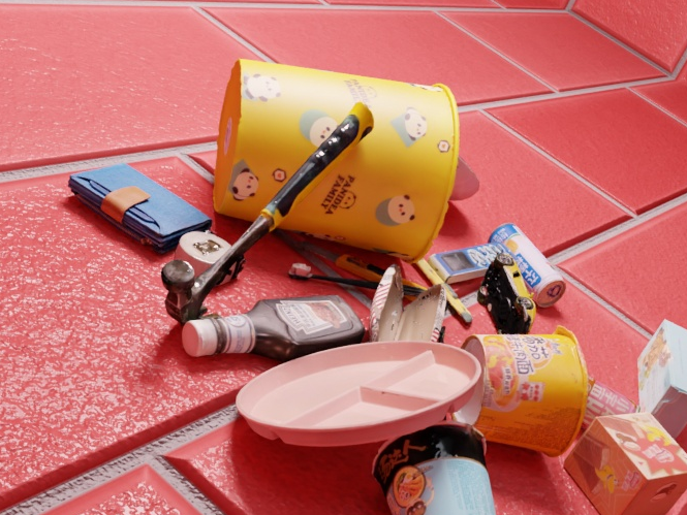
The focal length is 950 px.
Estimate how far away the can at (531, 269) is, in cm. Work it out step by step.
Edge pixels: (500, 225), (557, 301)
True size across the line of sight ≈ 13.5 cm
Apparent size = √((557 − 500)² + (301 − 225)²) = 95 px
Depth = focal length × true size / apparent size = 950 × 13.5 / 95 = 135.0 cm
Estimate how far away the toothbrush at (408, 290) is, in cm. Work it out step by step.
Edge pixels: (289, 270), (422, 291)
True size across the line of sight ≈ 16.3 cm
Apparent size = √((422 − 289)² + (291 − 270)²) = 135 px
Depth = focal length × true size / apparent size = 950 × 16.3 / 135 = 114.7 cm
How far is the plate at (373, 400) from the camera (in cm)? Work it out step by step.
Edge pixels: (238, 413), (481, 372)
True size across the line of sight ≈ 23.1 cm
Apparent size = √((481 − 238)² + (413 − 372)²) = 246 px
Depth = focal length × true size / apparent size = 950 × 23.1 / 246 = 89.2 cm
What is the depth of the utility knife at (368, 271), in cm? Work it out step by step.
Edge pixels: (298, 243), (417, 292)
True size across the line of sight ≈ 16.2 cm
Apparent size = √((417 − 298)² + (292 − 243)²) = 129 px
Depth = focal length × true size / apparent size = 950 × 16.2 / 129 = 119.3 cm
